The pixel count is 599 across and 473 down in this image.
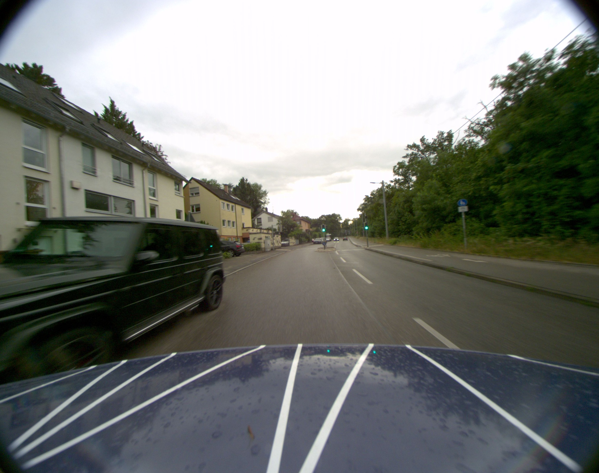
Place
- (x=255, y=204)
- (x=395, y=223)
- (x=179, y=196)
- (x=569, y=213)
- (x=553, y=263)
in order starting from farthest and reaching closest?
1. (x=255, y=204)
2. (x=395, y=223)
3. (x=179, y=196)
4. (x=569, y=213)
5. (x=553, y=263)

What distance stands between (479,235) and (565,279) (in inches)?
337

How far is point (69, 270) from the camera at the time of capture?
2494 millimetres

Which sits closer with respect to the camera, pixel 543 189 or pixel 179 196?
pixel 543 189

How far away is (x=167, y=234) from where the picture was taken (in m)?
3.49

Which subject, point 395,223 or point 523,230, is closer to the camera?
point 523,230

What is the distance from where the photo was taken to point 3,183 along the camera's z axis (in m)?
9.18

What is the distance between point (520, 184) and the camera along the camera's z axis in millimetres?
11799

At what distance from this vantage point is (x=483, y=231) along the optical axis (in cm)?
1396

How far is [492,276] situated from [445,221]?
1257 centimetres

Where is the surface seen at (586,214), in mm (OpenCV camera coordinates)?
(10928, -920, 8042)

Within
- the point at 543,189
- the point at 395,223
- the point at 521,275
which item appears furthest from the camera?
the point at 395,223

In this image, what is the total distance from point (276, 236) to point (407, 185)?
33357mm

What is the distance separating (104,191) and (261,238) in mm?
14868

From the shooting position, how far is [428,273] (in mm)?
8568

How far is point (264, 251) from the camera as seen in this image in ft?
86.6

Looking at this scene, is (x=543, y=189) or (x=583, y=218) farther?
(x=543, y=189)

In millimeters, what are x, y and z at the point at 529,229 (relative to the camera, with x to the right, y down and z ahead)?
(10365, -411, 9535)

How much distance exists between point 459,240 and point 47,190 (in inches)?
935

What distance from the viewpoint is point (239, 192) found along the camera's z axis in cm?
7316

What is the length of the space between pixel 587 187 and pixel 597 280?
15.3ft

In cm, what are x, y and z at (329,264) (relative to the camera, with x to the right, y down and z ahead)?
(175, 155, 1268)

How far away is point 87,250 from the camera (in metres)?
3.59
